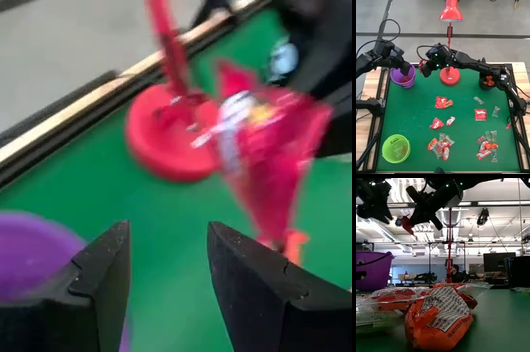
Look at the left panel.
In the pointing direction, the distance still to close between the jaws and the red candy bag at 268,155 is 26mm.
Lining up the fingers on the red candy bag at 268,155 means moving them 41mm to the right and 21mm up.
